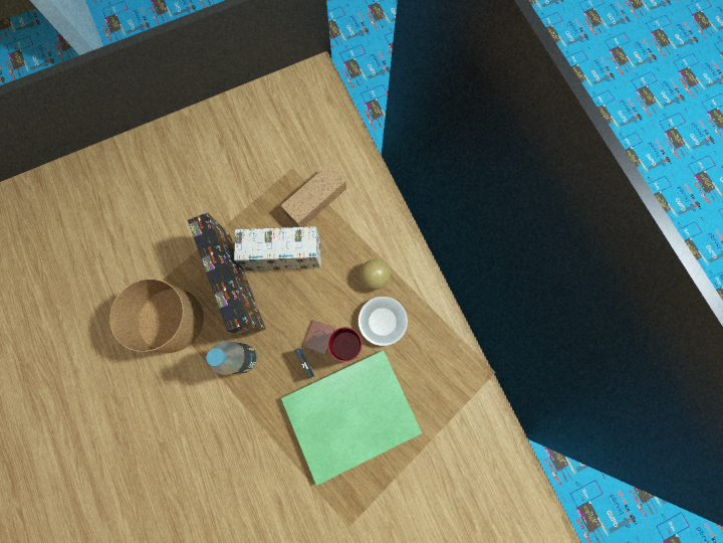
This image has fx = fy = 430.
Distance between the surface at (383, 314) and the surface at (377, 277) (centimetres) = 9
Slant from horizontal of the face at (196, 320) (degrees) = 90
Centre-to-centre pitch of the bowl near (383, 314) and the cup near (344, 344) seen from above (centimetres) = 9
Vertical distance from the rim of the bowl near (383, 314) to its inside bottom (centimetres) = 2
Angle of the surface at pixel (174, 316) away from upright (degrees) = 90
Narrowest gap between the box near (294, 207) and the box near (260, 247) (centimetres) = 3
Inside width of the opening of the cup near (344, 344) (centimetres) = 6
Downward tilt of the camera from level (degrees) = 78
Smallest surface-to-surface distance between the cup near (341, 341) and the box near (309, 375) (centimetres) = 5
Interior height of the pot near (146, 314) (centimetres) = 11
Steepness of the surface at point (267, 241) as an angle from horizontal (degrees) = 0
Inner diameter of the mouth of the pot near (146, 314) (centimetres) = 14
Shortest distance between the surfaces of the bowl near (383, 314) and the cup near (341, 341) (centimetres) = 1
